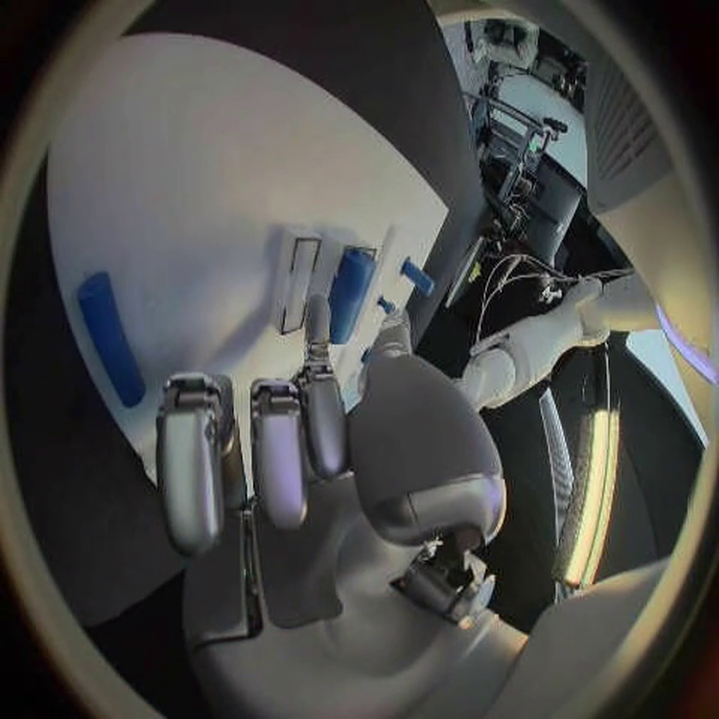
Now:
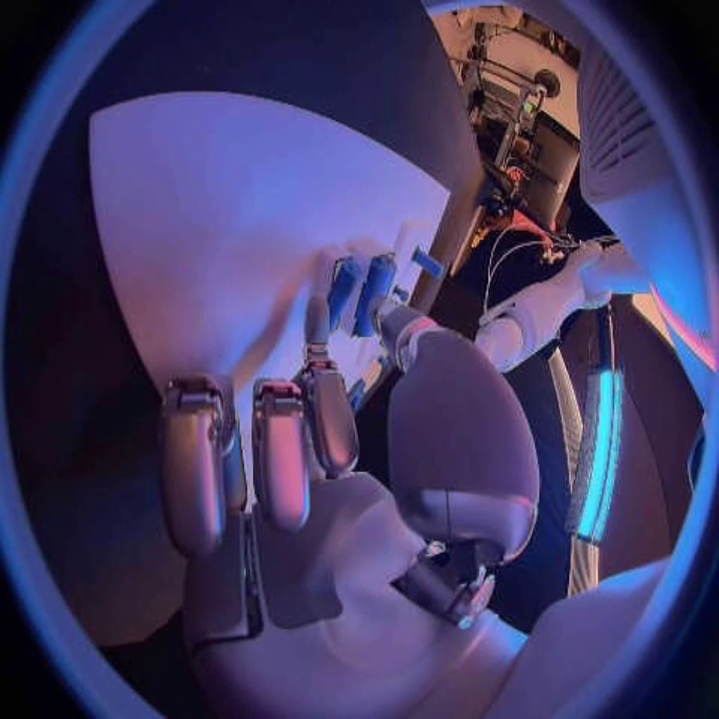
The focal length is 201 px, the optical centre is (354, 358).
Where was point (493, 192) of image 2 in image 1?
[493, 223]
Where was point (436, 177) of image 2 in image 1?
[434, 187]
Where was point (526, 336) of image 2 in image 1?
[519, 370]
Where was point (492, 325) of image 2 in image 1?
[483, 356]
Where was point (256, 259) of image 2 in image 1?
[202, 221]
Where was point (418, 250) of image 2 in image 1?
[408, 262]
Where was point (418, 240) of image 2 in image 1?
[410, 252]
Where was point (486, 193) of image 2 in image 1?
[486, 223]
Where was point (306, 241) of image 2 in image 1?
[265, 213]
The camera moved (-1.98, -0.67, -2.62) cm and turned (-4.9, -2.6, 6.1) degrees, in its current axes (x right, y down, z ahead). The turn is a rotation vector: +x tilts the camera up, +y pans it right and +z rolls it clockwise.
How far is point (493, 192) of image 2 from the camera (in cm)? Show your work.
Match in image 1: (493, 223)
Lens distortion: too large to triangulate
Estimated depth ≈ 48.1 cm
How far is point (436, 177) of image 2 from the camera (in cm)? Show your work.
Match in image 1: (434, 187)
Lens distortion: too large to triangulate
Estimated depth ≈ 20.4 cm
